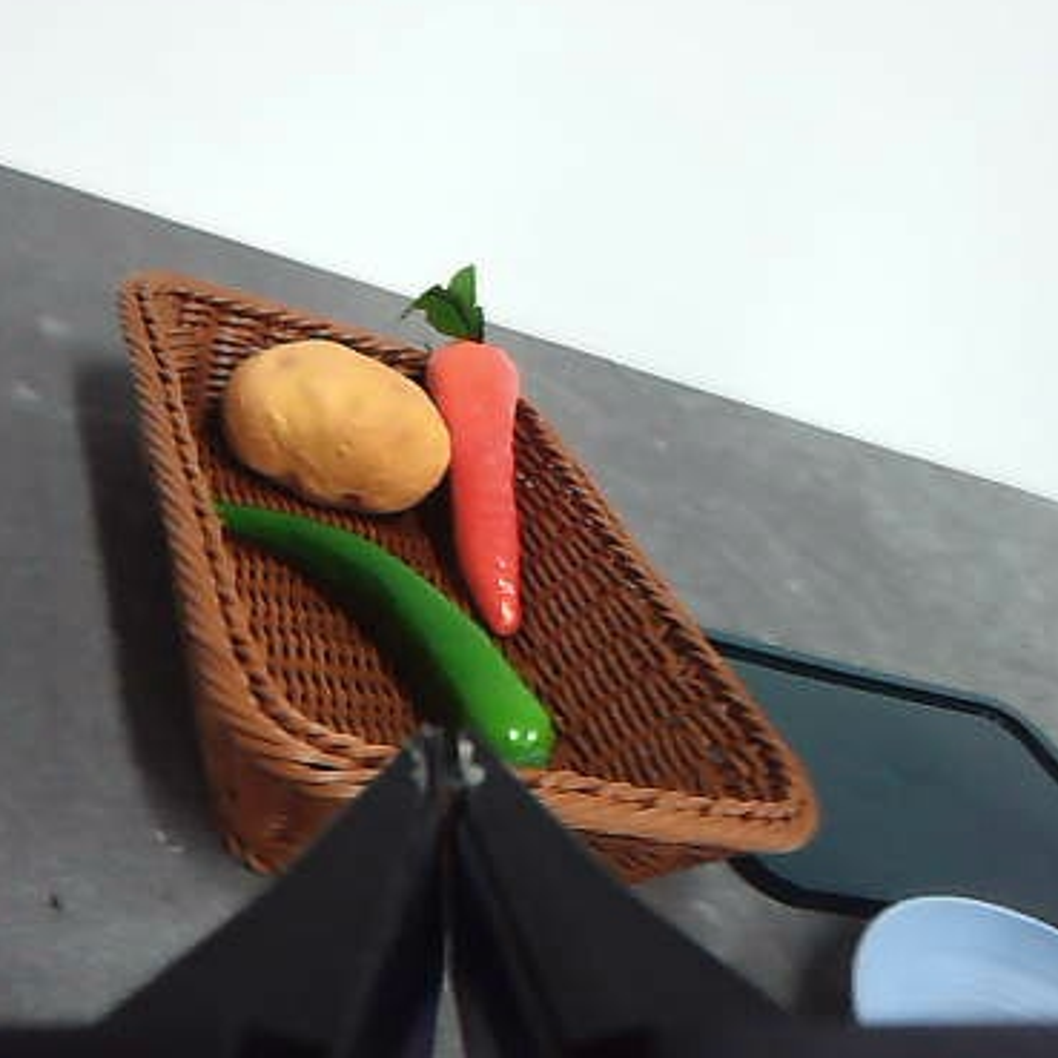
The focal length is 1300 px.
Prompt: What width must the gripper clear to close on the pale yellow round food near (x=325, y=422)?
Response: 0.059 meters

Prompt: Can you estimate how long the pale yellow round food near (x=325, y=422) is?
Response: 0.090 meters

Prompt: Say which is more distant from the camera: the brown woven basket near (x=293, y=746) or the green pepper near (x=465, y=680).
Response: The green pepper

